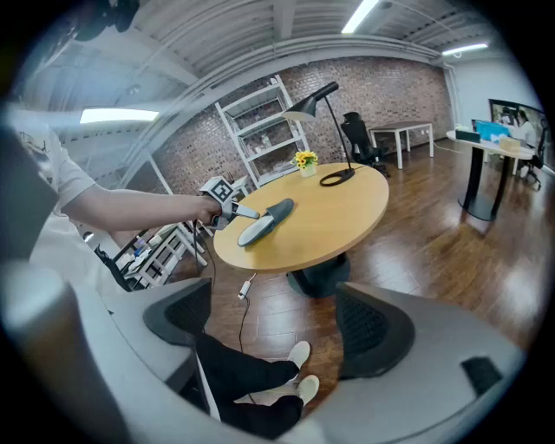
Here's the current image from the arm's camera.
1. Give the pixel coordinates of a slipper.
(264, 221)
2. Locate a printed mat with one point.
Not in the image.
